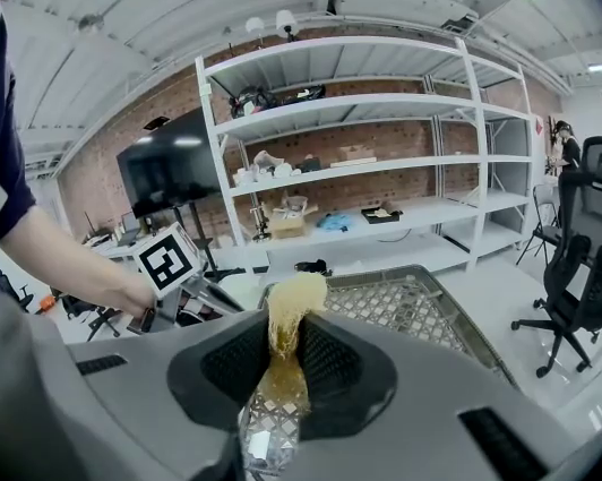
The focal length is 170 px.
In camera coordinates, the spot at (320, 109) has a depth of seventy-nine centimetres.
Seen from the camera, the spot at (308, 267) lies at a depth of one hundred forty-two centimetres.
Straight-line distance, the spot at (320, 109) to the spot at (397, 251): one hundred thirty centimetres.
